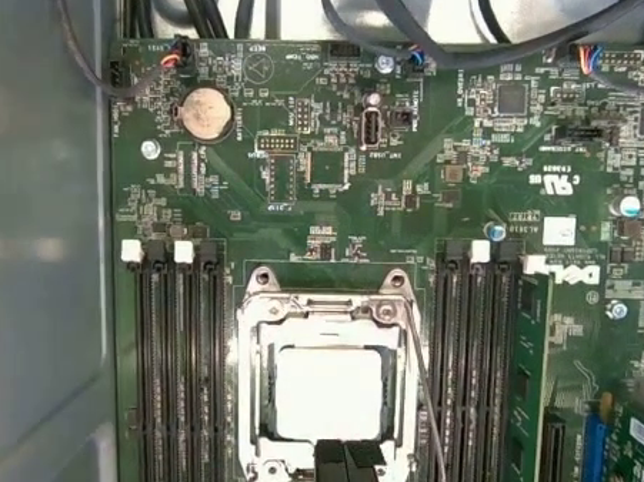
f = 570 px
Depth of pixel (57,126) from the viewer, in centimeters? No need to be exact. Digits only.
19
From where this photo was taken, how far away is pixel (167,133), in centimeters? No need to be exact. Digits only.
23
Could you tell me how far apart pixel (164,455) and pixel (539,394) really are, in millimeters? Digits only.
157
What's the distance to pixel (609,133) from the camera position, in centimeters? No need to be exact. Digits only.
23
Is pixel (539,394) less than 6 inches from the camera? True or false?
False
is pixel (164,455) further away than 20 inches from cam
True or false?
False
